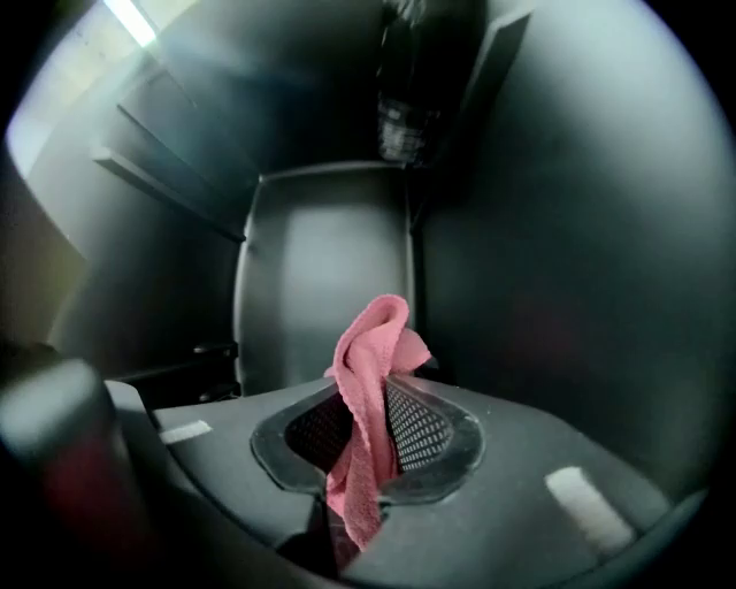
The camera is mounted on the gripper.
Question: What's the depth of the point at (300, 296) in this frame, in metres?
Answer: Estimated at 0.257 m.

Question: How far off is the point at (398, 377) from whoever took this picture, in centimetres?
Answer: It's 9.7 cm away.

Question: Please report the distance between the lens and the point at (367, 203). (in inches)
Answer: Roughly 10.6 in.

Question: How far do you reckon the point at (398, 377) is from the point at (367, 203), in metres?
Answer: Somewhere around 0.261 m.

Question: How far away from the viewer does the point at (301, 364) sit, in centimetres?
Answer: 24.5 cm or so.

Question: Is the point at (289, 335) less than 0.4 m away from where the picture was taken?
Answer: yes

